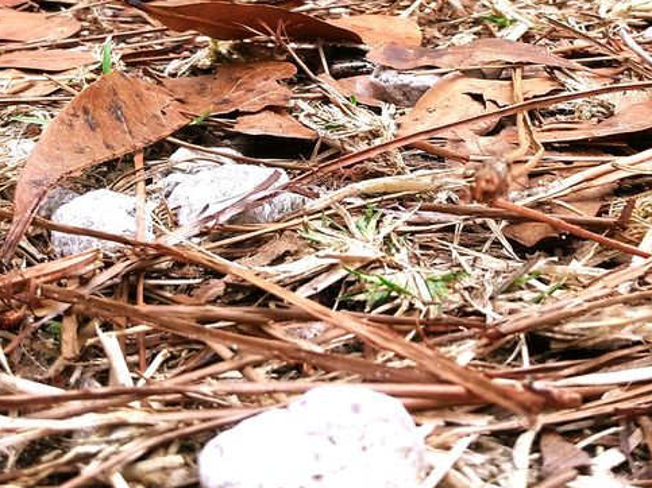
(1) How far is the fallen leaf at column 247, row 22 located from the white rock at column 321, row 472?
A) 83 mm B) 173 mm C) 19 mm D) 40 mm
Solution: B
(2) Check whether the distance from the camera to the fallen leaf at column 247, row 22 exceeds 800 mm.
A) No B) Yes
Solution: A
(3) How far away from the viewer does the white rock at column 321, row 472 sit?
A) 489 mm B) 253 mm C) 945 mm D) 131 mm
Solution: B
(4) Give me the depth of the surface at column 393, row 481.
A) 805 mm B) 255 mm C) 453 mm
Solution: B
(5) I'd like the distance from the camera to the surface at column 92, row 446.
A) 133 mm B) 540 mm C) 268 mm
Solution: C
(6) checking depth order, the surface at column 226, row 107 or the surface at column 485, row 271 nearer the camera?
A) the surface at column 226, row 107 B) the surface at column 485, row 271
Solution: B
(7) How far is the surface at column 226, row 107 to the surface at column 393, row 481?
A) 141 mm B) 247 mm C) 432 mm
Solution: A
